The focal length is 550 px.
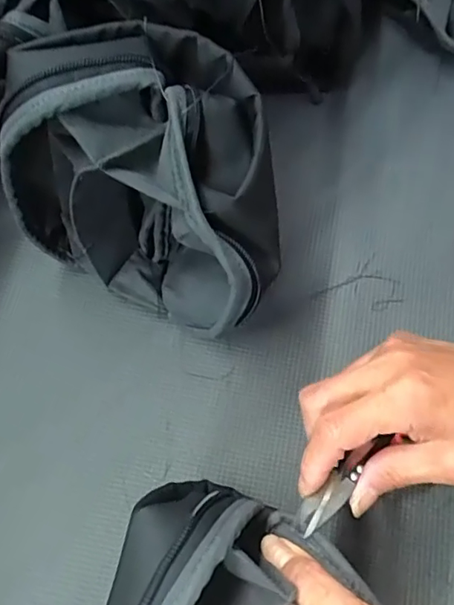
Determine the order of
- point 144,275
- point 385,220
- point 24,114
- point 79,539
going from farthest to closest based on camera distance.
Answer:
point 385,220, point 144,275, point 79,539, point 24,114

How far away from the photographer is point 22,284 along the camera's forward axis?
15.52 inches

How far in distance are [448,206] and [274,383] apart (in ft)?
0.674

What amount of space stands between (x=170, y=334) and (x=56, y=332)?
0.082 m

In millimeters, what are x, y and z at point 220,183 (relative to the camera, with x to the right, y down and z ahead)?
(-3, -60, 276)

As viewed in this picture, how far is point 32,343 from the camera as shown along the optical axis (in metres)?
0.382

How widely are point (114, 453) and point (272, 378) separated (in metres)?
0.118

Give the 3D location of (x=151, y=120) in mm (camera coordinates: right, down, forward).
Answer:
(-39, -93, 278)

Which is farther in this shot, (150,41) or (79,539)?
(79,539)

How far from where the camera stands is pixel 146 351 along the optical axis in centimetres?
37.8

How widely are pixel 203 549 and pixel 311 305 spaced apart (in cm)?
22.1

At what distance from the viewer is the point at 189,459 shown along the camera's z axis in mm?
353

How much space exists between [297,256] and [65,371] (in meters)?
0.187

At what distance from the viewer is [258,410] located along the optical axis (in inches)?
14.56

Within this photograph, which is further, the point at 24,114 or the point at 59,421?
the point at 59,421

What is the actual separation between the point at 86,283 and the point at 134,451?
0.123 meters

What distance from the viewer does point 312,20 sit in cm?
40.2

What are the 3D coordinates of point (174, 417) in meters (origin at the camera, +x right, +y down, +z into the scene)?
(-0.035, 0.077, 0.365)

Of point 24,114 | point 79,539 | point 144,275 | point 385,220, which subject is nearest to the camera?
point 24,114

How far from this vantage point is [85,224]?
345 mm

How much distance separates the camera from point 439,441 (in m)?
0.247

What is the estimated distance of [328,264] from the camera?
0.409m

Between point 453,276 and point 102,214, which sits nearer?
point 102,214
